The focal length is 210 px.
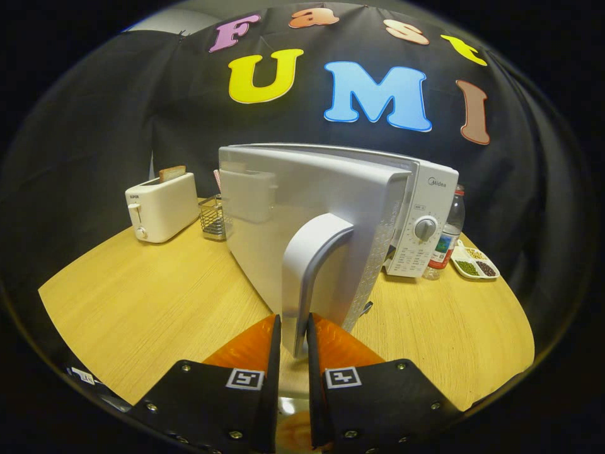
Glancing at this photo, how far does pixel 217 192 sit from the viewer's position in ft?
2.631

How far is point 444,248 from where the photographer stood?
0.322 m

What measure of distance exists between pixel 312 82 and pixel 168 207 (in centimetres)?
63.4

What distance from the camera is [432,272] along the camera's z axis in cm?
35.3

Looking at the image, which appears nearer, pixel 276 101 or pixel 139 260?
pixel 139 260

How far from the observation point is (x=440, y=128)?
46.3cm

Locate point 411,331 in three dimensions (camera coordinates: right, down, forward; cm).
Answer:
(16.5, 17.5, 23.9)

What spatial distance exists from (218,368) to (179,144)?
98.0 cm

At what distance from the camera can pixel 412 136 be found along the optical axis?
51.1cm

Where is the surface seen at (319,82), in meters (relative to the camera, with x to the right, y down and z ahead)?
(0.062, -0.558, 0.525)

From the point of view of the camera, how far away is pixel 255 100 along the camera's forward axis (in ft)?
1.995

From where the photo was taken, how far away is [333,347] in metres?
0.092

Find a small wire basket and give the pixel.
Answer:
(212,217)

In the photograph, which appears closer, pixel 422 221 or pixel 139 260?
pixel 422 221

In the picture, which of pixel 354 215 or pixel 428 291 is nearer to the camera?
pixel 354 215

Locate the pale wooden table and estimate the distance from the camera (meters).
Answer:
(137, 309), 0.235 meters

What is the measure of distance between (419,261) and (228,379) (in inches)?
14.20

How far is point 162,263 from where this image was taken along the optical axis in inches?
14.31

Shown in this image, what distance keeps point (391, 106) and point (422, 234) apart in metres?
0.490

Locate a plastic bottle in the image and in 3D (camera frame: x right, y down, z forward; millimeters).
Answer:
(448, 233), at (267, 10, 309)

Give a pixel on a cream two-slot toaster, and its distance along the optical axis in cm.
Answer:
(162,207), 42.3 cm
